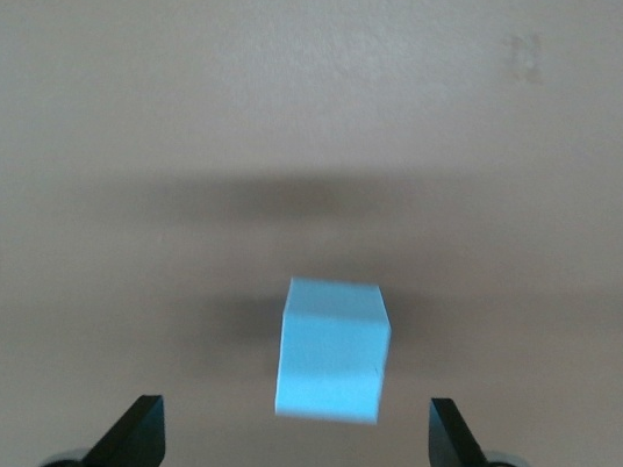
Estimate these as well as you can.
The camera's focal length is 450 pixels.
How far in front of the end effector tip, along its axis, is the block near column 334, row 349? Use millimeters. Just the number. 72
Please say whether the block near column 334, row 349 lies to the right of the robot's hand. Yes or no? Yes.
